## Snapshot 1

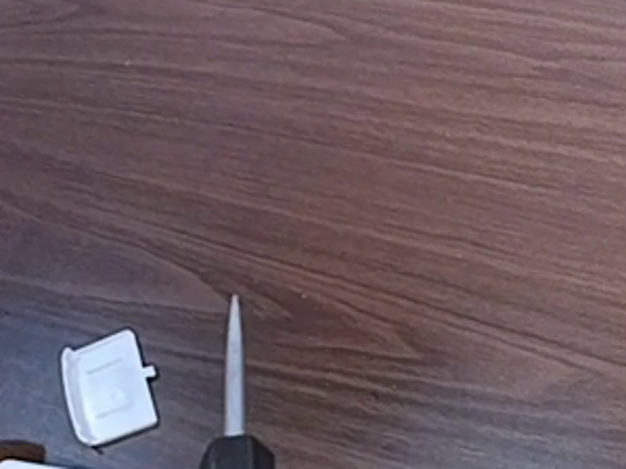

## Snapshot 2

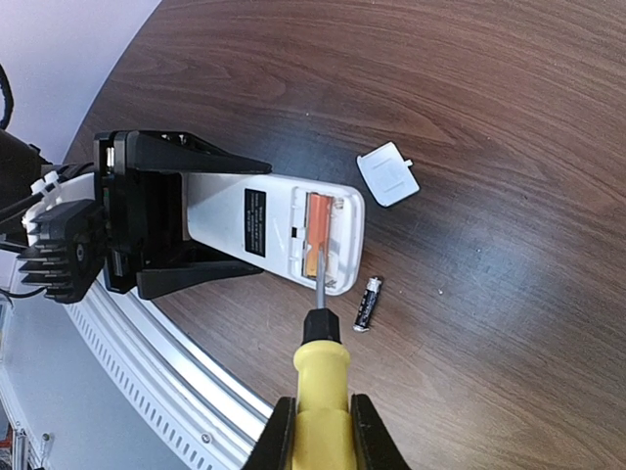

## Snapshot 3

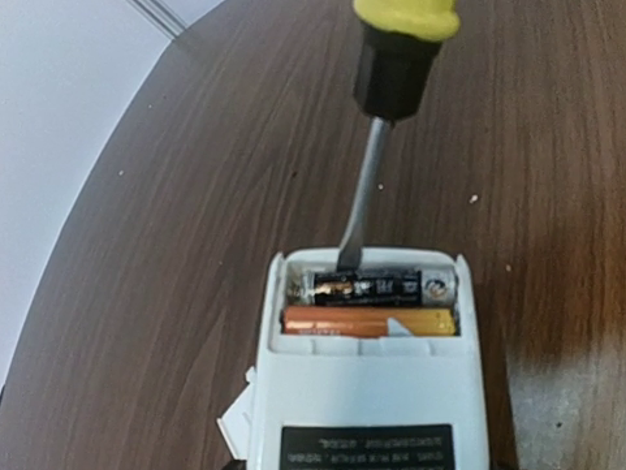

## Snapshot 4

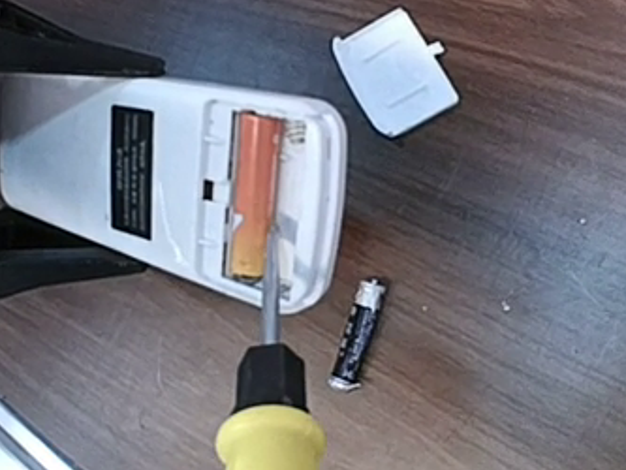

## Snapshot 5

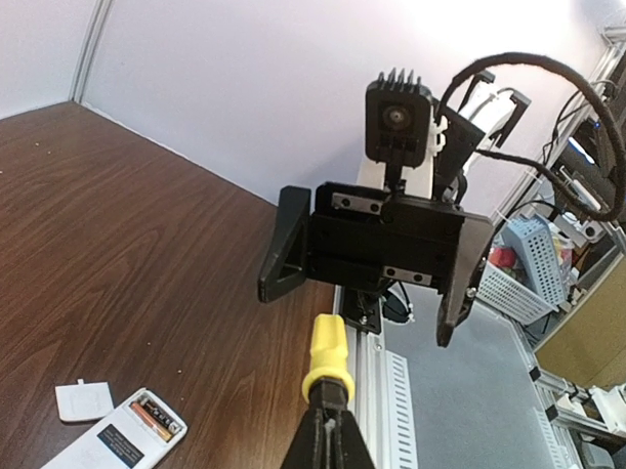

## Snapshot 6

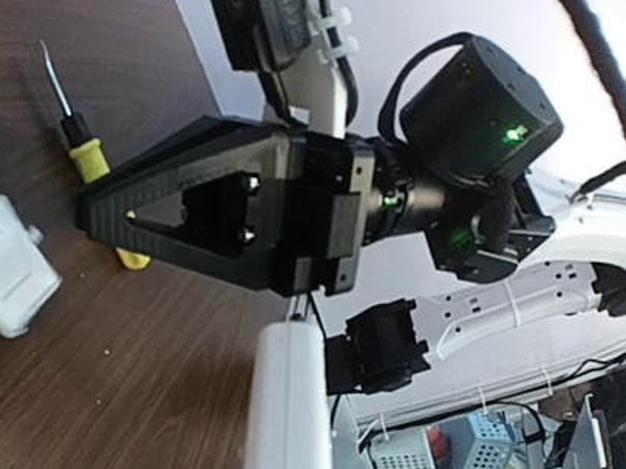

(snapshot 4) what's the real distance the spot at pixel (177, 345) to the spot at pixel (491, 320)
Roughly 129 millimetres.
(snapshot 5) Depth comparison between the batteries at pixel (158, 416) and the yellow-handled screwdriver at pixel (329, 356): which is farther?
The batteries.
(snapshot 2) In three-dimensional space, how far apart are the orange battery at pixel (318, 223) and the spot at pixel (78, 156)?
Roughly 547 millimetres.
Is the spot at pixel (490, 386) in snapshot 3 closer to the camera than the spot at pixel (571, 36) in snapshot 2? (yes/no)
Yes.
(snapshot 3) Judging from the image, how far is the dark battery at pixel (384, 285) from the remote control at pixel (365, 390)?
Roughly 32 millimetres.
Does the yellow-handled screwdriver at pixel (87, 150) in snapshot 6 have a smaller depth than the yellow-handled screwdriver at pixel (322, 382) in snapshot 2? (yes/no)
No.
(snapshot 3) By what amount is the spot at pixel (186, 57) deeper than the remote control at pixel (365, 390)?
Roughly 435 millimetres.
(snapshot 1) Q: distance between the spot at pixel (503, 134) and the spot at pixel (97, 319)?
Roughly 220 millimetres.
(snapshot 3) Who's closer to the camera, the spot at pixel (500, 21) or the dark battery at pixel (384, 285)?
The dark battery at pixel (384, 285).
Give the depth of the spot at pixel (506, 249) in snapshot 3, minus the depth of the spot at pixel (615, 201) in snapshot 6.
-240 millimetres.
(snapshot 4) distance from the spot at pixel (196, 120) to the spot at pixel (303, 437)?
Roughly 87 millimetres.
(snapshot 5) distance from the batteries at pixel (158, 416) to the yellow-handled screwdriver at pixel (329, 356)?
Roughly 203 millimetres.
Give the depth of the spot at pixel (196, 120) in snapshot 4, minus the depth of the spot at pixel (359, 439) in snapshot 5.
85 millimetres.
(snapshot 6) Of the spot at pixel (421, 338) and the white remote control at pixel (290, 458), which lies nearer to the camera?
The white remote control at pixel (290, 458).
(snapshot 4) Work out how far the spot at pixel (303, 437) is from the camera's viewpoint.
Roughly 101 millimetres.
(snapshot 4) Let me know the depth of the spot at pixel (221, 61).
Roughly 281 millimetres.
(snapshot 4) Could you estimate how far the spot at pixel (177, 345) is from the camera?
Roughly 265 millimetres.
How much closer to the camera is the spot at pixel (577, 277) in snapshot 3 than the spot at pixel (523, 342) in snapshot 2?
97 millimetres.
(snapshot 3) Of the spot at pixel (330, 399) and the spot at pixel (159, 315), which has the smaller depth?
The spot at pixel (330, 399).
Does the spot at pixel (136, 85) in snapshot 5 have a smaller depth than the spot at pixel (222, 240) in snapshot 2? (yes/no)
No.
